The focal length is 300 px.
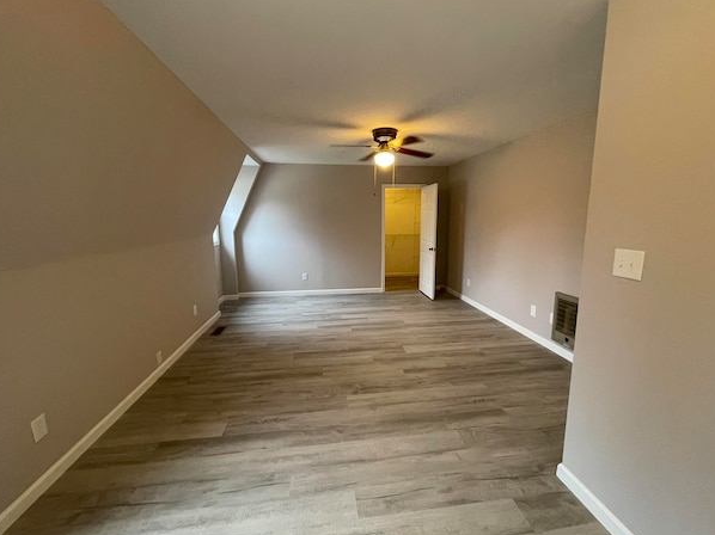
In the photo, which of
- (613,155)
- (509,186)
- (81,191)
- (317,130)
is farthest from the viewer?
(509,186)

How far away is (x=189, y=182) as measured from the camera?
2.76 meters

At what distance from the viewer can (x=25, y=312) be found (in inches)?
60.2

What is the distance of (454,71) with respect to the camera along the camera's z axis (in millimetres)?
1866

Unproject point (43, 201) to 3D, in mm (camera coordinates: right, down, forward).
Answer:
(-1462, -312, 1439)

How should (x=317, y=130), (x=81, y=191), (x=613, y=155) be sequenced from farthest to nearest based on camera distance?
(x=317, y=130), (x=81, y=191), (x=613, y=155)

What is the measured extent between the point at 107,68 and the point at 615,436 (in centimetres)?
289

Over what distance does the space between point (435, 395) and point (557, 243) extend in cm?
201

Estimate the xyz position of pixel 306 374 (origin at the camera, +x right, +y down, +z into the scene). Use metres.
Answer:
(-0.45, 0.96, 2.74)

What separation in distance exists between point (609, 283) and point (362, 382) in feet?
6.25

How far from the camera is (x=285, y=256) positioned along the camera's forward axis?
17.6ft

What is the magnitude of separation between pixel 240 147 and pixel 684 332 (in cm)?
394

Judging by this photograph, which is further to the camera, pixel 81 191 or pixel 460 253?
pixel 460 253

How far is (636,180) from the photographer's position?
1163 millimetres

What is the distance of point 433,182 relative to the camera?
5.45 meters

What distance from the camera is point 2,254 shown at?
1.38 m

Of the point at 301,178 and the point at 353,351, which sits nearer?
the point at 353,351

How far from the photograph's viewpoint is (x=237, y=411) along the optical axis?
2.25 metres

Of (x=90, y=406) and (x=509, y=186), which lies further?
(x=509, y=186)

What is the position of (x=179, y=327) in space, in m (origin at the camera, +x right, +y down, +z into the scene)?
(-1.83, 0.62, 3.17)

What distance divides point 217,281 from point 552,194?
4.49 metres

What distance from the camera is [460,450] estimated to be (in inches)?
71.3

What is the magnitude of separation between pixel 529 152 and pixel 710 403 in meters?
3.04
